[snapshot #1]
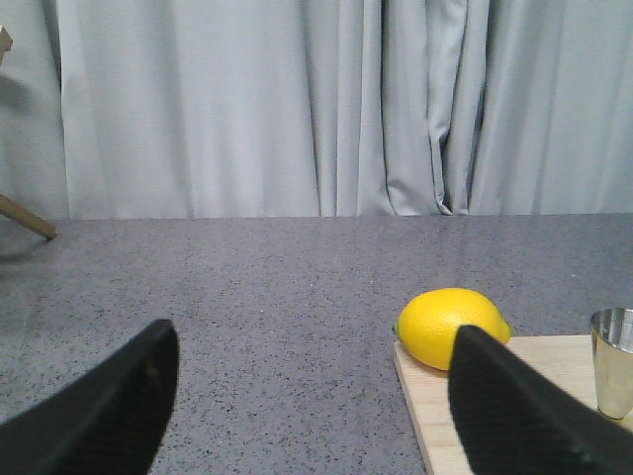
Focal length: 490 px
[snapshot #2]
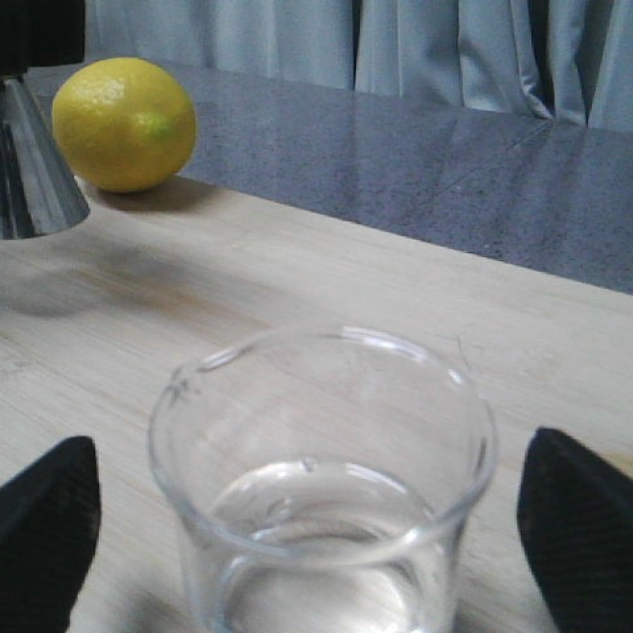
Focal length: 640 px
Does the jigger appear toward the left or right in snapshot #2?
left
